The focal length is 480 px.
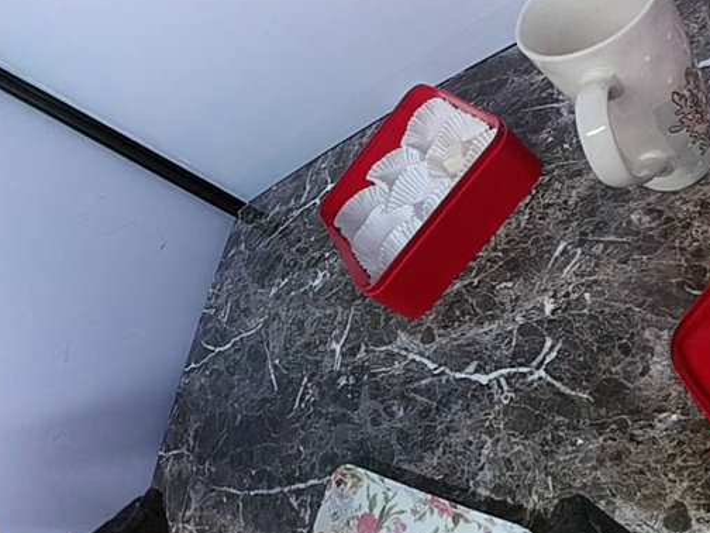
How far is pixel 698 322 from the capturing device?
22.4 cm

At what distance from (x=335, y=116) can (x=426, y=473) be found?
0.557m

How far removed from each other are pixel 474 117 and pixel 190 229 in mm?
696

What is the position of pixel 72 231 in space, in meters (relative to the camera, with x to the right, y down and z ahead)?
(-0.532, -0.069, 0.804)

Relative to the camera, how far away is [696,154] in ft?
0.788

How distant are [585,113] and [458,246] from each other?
19.6 cm

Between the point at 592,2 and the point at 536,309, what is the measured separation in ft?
0.696

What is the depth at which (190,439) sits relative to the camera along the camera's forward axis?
2.263 feet

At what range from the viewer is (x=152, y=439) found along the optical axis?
80.6 centimetres

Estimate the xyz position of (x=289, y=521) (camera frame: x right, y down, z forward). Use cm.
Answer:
(-6.5, 24.9, 42.7)

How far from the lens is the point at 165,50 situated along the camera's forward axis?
0.658 m

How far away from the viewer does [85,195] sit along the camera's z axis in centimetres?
83.3

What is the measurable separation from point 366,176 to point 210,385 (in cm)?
41.1

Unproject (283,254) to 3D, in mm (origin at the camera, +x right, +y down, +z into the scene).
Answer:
(-105, -18, 708)

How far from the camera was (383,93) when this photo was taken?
2.167 ft

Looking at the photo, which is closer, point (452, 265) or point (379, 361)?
point (452, 265)

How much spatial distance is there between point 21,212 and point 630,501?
96.4cm

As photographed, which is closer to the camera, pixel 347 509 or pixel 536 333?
pixel 536 333

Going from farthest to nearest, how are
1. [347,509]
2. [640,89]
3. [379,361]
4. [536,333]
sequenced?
1. [379,361]
2. [347,509]
3. [536,333]
4. [640,89]

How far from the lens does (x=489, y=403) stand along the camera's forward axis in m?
0.321

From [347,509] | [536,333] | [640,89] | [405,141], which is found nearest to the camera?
[640,89]

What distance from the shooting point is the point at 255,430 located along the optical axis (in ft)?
1.799

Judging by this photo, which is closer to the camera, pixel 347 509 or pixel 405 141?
pixel 347 509
